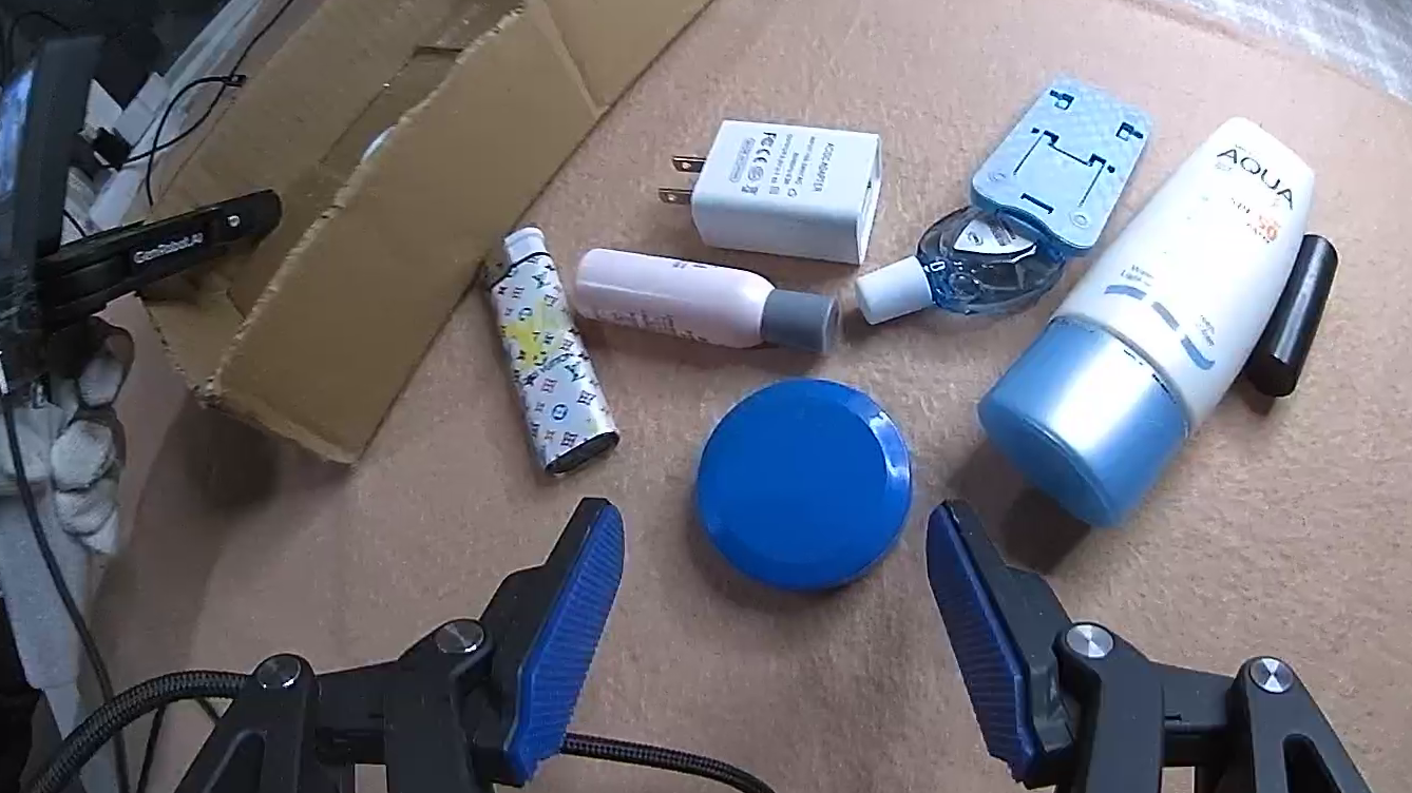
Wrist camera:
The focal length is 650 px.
Which is horizontally closer to the image's left edge, the white charger or the patterned lighter?
1) the white charger
2) the patterned lighter
2
Would the sunscreen tube sit on the right once the photo is rotated through 180 degrees?
1) yes
2) no
2
In the horizontal range covered by the white charger and the patterned lighter, is the patterned lighter at the left or right end?
1) right
2) left
2
If the photo were rotated 90 degrees clockwise, which would be further right: the sunscreen tube or the white charger?
1) the white charger
2) the sunscreen tube
1
